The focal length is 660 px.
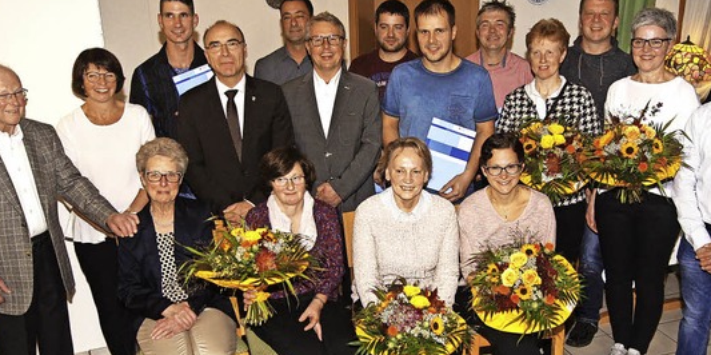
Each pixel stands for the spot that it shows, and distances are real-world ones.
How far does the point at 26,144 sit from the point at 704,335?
141 inches

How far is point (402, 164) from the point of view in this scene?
319 centimetres

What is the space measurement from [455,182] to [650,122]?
1.09m

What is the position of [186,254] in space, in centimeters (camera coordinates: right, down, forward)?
(-85, 38, 331)

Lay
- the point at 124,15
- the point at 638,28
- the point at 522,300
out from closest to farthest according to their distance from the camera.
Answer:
1. the point at 522,300
2. the point at 638,28
3. the point at 124,15

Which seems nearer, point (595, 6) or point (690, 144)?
point (690, 144)

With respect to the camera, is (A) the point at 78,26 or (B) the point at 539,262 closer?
(B) the point at 539,262

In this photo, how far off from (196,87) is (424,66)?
1328 mm

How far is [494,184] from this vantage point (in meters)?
3.34

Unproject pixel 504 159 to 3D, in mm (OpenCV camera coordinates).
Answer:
(748, -90, 3288)

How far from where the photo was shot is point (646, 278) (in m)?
3.68

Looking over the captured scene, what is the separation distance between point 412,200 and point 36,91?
2.24 metres

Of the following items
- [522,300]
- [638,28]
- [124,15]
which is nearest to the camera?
[522,300]

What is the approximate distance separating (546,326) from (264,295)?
50.3 inches

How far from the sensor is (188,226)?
3.31m

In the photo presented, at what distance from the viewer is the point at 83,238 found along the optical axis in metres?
3.69

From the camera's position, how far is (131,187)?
3.68 m

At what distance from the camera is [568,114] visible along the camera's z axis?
364cm

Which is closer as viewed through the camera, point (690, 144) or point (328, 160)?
point (690, 144)

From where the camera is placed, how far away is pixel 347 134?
3.87 metres

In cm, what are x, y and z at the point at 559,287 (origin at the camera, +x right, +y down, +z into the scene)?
(92, 50, 295)

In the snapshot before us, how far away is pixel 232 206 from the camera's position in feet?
12.2

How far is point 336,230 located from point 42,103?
1.89 meters
